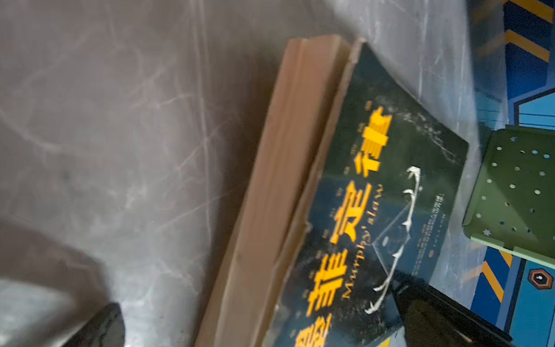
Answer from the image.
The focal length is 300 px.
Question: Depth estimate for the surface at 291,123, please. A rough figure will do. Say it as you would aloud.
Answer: ten centimetres

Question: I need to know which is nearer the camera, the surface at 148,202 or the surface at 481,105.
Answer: the surface at 148,202

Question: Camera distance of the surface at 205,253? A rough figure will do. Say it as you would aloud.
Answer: thirteen centimetres

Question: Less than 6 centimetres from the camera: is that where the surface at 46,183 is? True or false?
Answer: false

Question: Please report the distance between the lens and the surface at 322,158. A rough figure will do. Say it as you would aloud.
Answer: ten centimetres

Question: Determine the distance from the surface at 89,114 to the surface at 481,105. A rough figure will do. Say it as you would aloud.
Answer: fifty centimetres

